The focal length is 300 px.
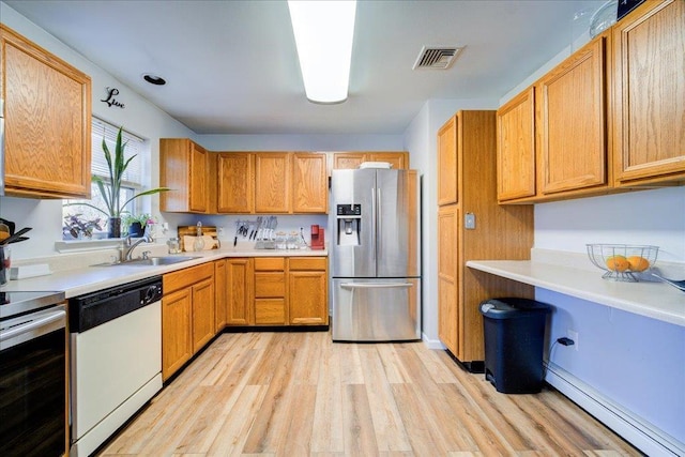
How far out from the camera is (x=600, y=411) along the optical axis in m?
1.81

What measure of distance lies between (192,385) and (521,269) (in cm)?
253

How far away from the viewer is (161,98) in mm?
2996

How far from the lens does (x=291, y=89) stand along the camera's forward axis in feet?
9.09

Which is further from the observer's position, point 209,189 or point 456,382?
point 209,189

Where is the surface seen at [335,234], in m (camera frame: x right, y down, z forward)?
(-0.07, 0.07, 3.21)

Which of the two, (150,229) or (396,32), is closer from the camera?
(396,32)

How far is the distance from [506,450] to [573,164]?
159 cm

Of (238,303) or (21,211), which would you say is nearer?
(21,211)

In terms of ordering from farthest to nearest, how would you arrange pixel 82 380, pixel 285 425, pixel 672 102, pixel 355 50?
pixel 355 50, pixel 285 425, pixel 82 380, pixel 672 102

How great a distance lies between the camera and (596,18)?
5.44 ft

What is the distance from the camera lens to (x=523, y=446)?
5.31 feet

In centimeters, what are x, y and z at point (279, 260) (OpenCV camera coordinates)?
(-72, 37, 345)

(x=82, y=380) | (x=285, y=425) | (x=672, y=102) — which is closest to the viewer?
(x=672, y=102)

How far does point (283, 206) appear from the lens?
389 centimetres

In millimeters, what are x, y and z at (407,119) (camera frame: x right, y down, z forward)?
(786, -1325, 3633)

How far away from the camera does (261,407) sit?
199cm

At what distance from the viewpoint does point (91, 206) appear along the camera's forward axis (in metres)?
2.42

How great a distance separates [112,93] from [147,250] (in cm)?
140

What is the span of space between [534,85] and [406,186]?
143 centimetres

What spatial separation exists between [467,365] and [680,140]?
79.1 inches

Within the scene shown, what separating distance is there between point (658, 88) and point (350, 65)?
1.80 m

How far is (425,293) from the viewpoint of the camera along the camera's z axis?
3148mm
